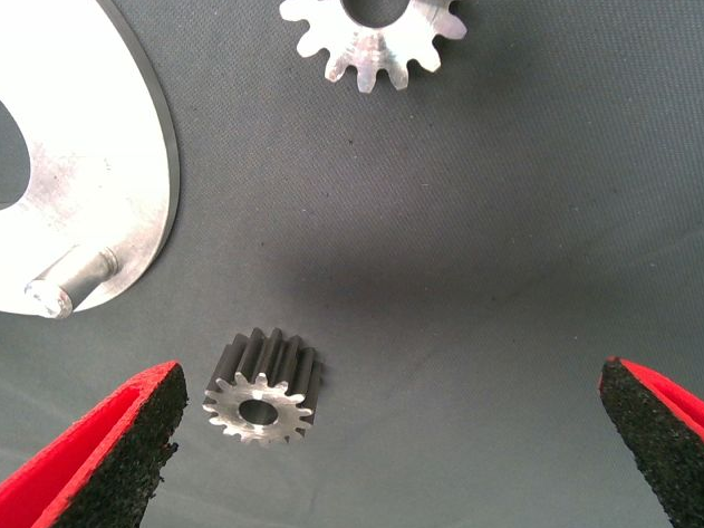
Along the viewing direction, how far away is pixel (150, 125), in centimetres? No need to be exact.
12
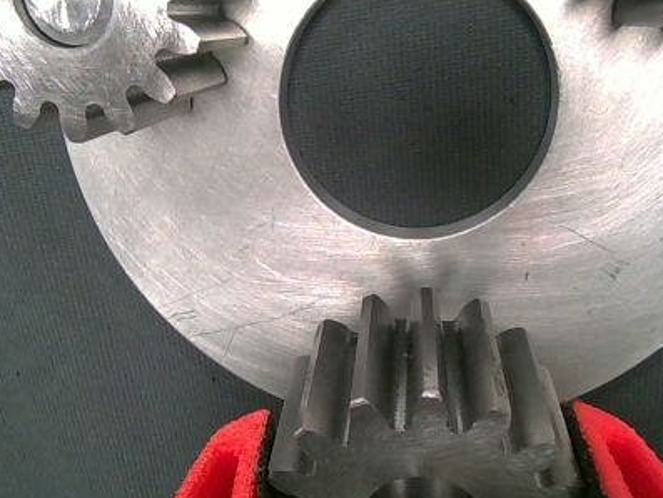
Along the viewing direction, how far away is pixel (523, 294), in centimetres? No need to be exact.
12
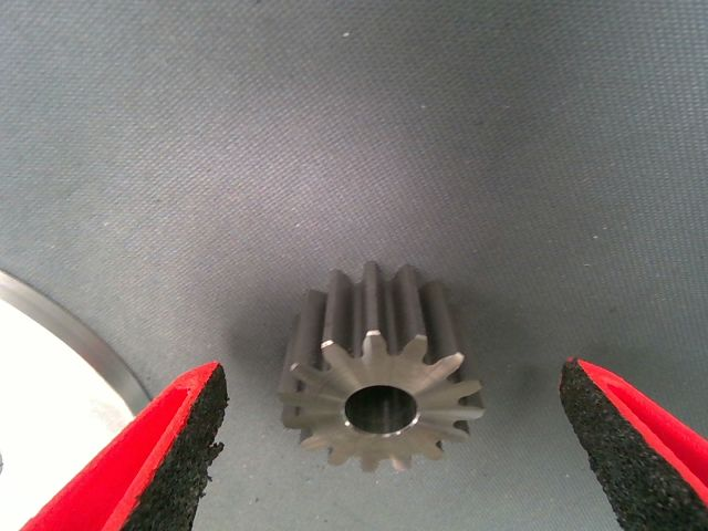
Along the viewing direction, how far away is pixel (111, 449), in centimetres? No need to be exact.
7
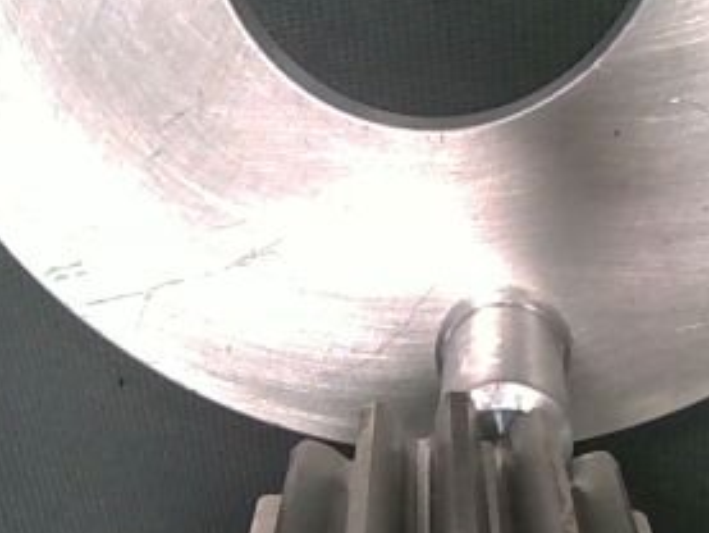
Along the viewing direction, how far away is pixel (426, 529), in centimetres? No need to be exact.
8
